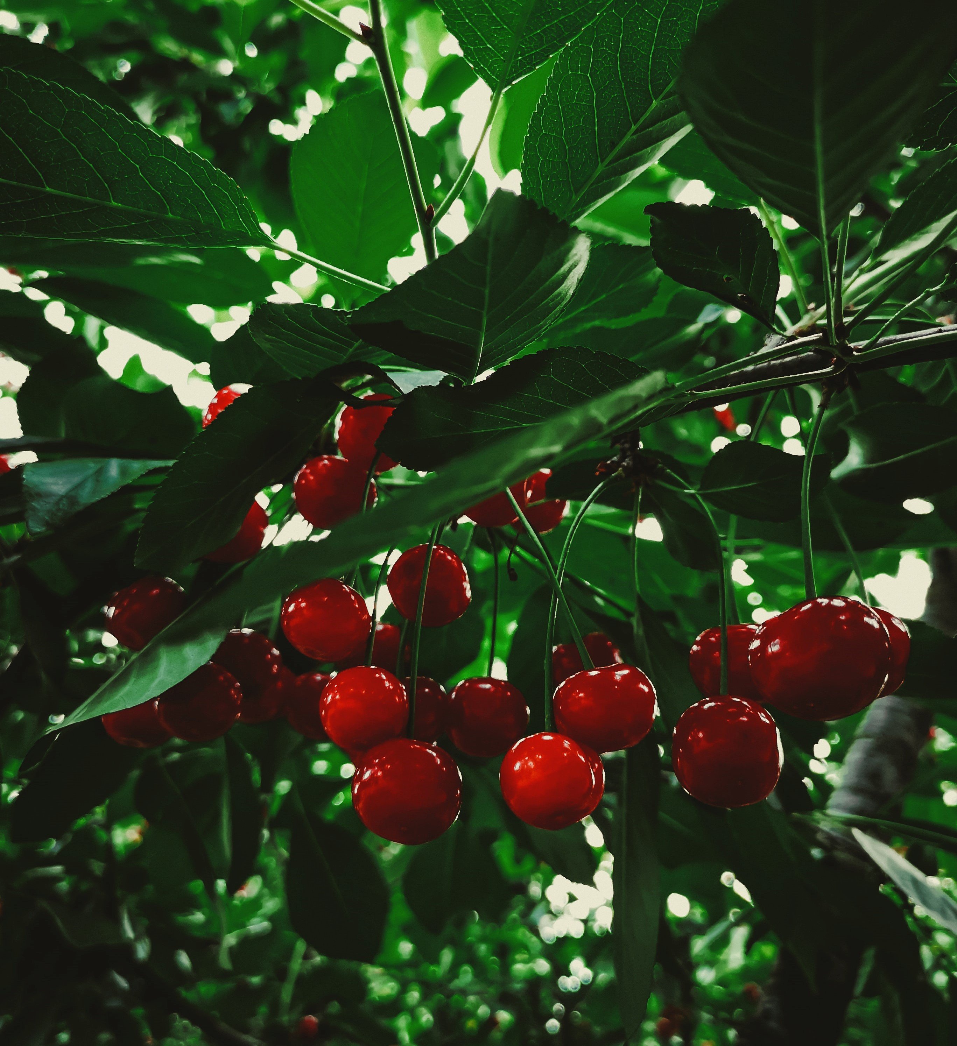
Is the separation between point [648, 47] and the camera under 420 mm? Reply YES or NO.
YES.
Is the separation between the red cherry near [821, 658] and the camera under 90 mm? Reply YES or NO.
NO.
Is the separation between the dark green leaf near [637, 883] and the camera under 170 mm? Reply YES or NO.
NO.
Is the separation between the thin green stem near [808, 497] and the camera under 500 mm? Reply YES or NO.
YES.
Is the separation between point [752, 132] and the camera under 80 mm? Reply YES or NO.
NO.
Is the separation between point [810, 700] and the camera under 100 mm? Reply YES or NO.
NO.
